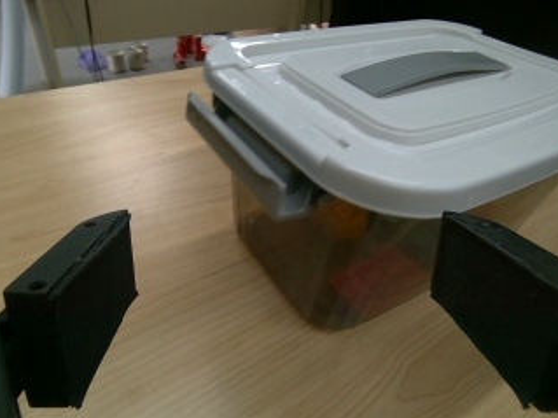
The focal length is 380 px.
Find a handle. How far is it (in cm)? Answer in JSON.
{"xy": [284, 191], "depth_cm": 15.3}
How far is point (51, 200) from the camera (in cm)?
30.7
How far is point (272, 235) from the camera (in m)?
0.234
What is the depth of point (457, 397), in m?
0.210
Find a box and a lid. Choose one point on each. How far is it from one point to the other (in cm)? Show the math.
Box: pixel (385, 125), depth ≈ 16.4 cm
Lid: pixel (424, 118), depth ≈ 17.2 cm
Offset across the image ≈ 2.1 cm
Depth offset = 17.2 − 16.4 = 0.8 cm
Distance = √(offset across the image² + depth offset²) = √(2.1² + 0.8²) = 2.2 cm
